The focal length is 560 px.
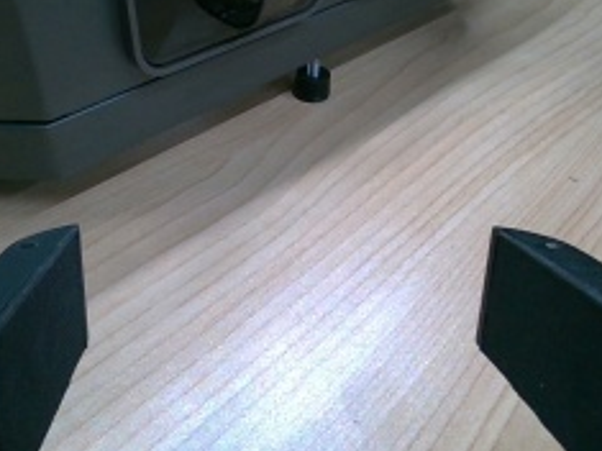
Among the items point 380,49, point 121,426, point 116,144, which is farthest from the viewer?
point 380,49

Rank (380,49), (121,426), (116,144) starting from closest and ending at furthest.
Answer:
(121,426)
(116,144)
(380,49)

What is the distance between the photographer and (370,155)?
0.702ft

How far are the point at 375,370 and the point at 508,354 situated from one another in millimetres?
59

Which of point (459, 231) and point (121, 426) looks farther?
point (459, 231)

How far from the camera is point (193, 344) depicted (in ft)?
0.477

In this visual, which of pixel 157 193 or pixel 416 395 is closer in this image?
pixel 416 395

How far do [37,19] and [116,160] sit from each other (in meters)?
0.072

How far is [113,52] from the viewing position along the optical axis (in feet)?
0.501

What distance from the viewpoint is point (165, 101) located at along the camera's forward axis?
176 millimetres

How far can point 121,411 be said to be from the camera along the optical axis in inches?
5.10

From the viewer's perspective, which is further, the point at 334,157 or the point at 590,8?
the point at 590,8

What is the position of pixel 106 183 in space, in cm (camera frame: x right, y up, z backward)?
(-6.8, 1.5, -18.8)

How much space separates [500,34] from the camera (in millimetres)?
299

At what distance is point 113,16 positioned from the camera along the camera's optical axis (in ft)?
0.483

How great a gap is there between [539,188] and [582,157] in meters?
0.031

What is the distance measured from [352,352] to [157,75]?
0.098 metres

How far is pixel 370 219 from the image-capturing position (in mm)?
188

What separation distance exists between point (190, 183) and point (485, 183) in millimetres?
105

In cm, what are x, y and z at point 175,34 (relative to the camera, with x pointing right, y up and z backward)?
(-3.8, 5.7, -16.2)

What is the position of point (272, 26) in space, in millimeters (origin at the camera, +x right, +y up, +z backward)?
(-10, 68, -191)

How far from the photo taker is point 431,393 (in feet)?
0.471

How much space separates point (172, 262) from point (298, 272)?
38 mm
